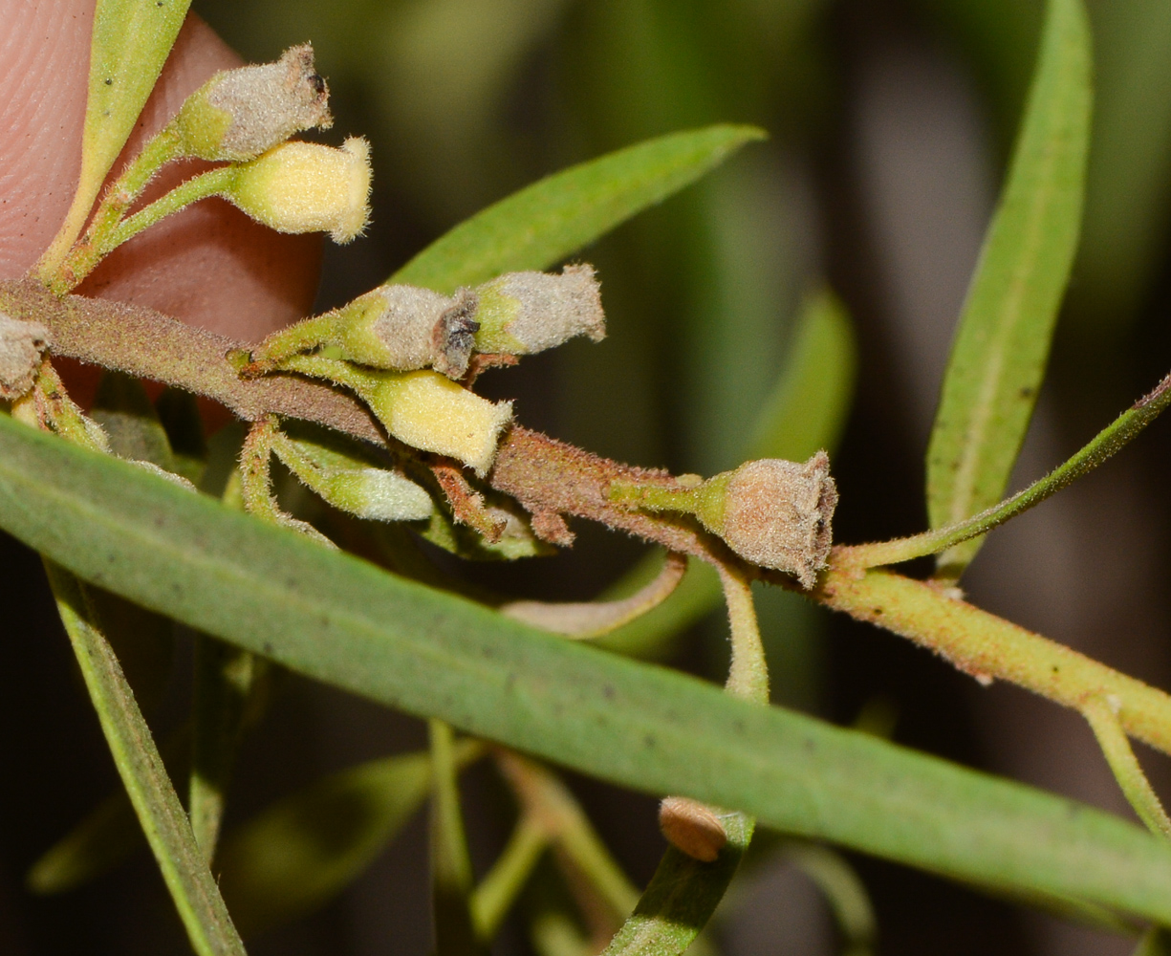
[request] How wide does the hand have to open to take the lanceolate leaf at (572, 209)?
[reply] 0.4 cm
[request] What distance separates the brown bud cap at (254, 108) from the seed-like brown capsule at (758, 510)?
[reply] 2.7 cm
